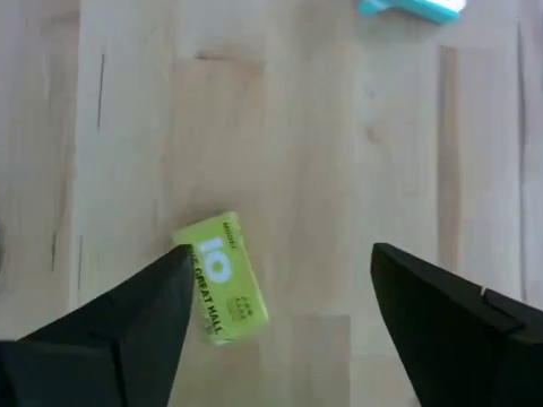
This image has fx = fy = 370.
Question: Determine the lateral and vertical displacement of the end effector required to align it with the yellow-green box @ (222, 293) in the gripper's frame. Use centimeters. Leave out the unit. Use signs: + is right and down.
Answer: [-2.6, 3.8]

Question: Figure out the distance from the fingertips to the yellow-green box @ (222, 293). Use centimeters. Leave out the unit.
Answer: 6.2

